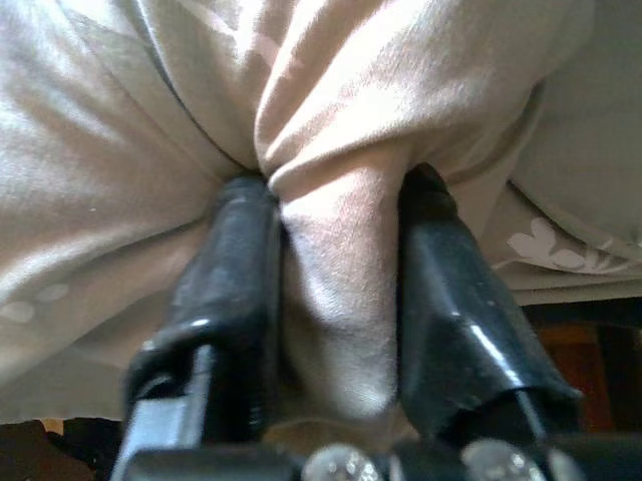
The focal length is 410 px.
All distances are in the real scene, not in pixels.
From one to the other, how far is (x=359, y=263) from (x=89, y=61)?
62 millimetres

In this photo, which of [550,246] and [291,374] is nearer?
[291,374]

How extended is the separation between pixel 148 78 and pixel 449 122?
5.6cm

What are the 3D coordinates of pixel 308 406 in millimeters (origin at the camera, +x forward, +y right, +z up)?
(68, -2, -29)

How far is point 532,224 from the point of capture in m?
0.163

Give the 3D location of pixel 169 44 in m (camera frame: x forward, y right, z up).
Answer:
(0.071, -0.027, 0.034)

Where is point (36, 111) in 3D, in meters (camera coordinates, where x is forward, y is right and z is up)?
(0.072, -0.051, 0.023)

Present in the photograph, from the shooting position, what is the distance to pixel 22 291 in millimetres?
79

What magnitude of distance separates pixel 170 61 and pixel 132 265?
0.043 meters

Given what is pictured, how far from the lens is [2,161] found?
0.229ft

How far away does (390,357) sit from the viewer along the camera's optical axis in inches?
2.51

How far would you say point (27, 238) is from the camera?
0.246ft

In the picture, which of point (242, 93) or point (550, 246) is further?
point (550, 246)

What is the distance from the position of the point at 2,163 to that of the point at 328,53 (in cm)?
5.9

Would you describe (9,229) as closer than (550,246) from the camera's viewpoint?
Yes

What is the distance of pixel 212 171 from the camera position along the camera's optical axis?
8.4 centimetres

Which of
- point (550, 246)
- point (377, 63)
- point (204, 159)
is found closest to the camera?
point (377, 63)

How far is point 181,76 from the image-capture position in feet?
0.240

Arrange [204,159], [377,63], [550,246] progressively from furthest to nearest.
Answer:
[550,246] > [204,159] > [377,63]

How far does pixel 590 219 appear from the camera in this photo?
164mm

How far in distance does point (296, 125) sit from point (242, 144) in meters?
0.019

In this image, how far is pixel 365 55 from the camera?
0.199ft

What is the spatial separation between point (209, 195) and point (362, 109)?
1.61 inches
